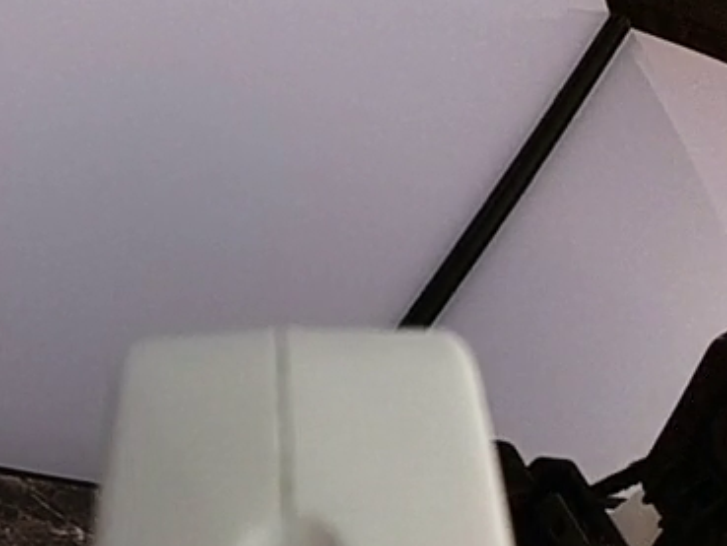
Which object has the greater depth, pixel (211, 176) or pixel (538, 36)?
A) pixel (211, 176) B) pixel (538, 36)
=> B
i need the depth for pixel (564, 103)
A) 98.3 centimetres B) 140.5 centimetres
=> A
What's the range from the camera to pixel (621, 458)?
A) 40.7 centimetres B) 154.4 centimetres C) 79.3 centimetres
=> C
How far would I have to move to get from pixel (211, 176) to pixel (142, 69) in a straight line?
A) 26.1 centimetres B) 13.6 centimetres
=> B
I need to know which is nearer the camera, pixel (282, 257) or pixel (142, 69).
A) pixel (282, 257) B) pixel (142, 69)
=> B
